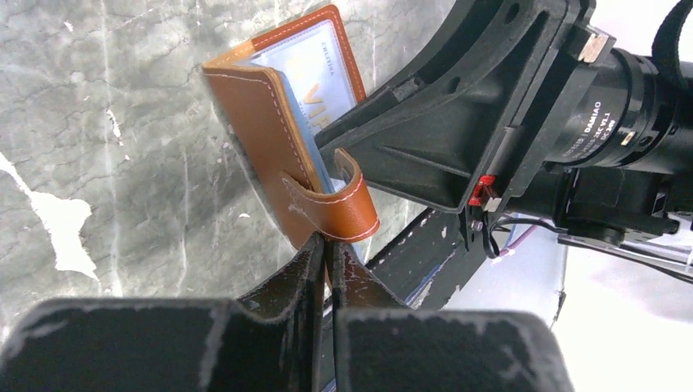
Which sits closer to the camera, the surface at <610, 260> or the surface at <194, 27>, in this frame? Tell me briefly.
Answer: The surface at <194, 27>, I think.
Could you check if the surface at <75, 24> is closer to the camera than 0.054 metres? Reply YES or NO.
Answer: NO
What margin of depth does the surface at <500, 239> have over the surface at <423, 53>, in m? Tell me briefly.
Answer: 0.279 metres behind.
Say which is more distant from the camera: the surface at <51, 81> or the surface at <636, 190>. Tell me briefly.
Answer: Farther: the surface at <636, 190>
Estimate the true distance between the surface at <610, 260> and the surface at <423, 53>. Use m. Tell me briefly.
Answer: It's about 0.937 metres.
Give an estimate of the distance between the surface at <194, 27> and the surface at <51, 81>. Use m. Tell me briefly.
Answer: Roughly 0.059 metres.
